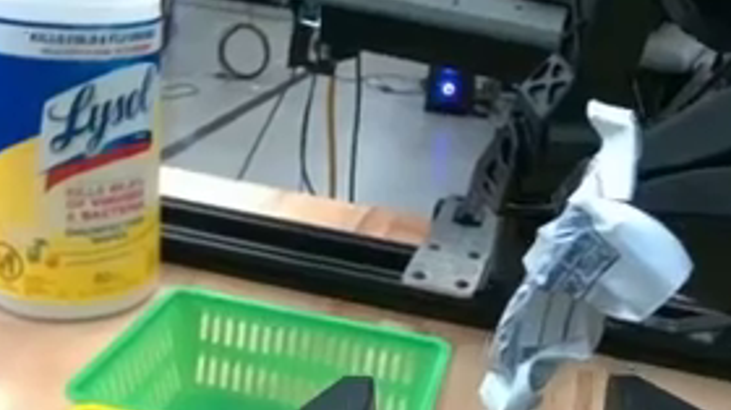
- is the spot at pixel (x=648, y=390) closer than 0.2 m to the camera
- Yes
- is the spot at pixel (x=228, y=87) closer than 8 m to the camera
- Yes
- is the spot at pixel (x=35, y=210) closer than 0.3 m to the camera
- No
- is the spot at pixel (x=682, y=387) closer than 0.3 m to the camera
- No
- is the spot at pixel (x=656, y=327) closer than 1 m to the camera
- Yes
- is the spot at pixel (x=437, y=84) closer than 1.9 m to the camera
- No
